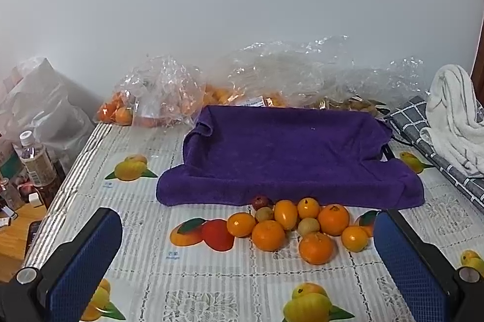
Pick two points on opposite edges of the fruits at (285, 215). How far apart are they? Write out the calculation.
Real span ~ 3.9 cm
Edge pixels: (285, 200), (285, 230)
Span in pixels = 230 - 200 = 30 px
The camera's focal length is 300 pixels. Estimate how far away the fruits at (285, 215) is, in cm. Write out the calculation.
Depth = focal length * real span / span in pixels = 300 * 3.9 / 30 = 39.0 cm
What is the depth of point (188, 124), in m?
0.540
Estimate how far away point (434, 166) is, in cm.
48.5
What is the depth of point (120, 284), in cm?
29.4
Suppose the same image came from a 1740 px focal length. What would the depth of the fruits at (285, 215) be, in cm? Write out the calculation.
Depth = focal length * real span / span in pixels = 1740 * 3.9 / 30 = 226.2 cm
